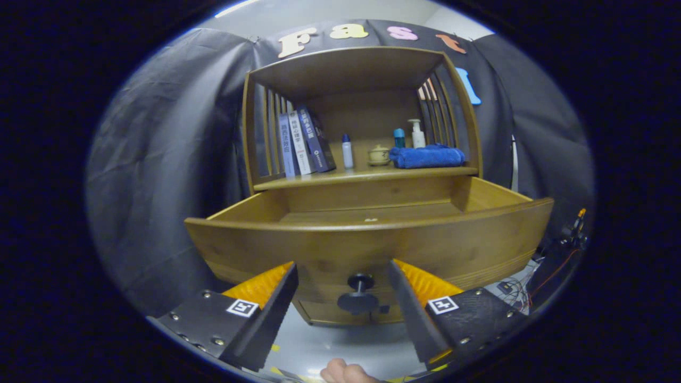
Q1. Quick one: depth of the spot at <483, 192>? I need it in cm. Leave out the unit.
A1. 27.2

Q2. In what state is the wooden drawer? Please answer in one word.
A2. Open

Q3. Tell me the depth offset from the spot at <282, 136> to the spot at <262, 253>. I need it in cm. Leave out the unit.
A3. -36.0

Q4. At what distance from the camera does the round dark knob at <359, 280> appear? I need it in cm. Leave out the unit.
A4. 15.0

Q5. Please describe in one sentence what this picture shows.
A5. A fisheye view from a gripper with two dark and orange fingers shows a wooden cabinet with an open drawer, above which a shelf holds books, bottles, a small pot and a blue cloth, with dark curtains and colourful letters behind.

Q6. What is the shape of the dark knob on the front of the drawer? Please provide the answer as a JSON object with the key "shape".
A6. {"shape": "round"}

